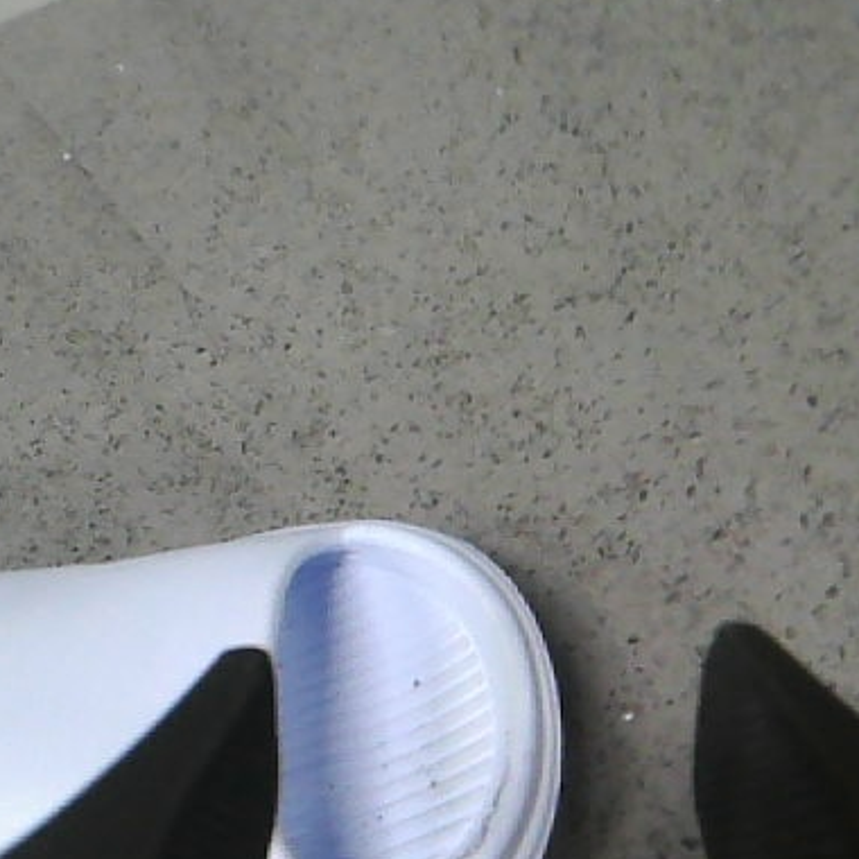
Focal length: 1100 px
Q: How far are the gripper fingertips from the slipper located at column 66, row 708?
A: approximately 12.0 cm
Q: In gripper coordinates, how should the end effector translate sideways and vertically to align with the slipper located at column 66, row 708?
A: left by 7.8 cm; down by 5.2 cm
